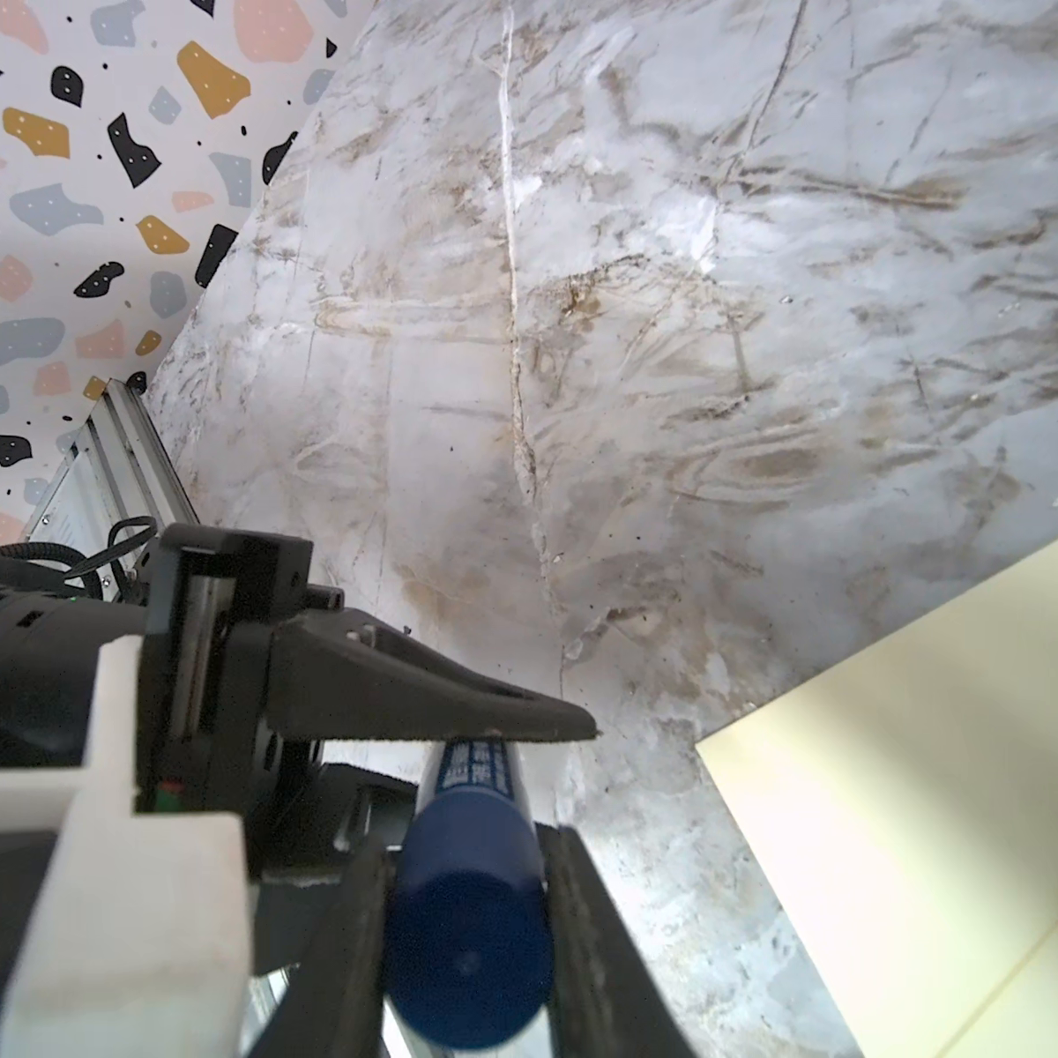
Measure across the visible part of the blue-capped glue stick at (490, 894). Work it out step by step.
True size ≈ 2.0 cm
Endpoints: (392, 894), (544, 894)
Size in the image = 544 − 392 = 152 px
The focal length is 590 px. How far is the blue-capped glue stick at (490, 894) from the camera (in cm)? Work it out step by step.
Distance from the camera = focal length × true size / size in the image = 590 × 2.0 / 152 = 7.8 cm
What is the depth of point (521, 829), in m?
0.093
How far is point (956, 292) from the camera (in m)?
0.193
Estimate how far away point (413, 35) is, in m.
0.410
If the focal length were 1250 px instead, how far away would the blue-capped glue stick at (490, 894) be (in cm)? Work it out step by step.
Distance from the camera = focal length × true size / size in the image = 1250 × 2.0 / 152 = 16.4 cm
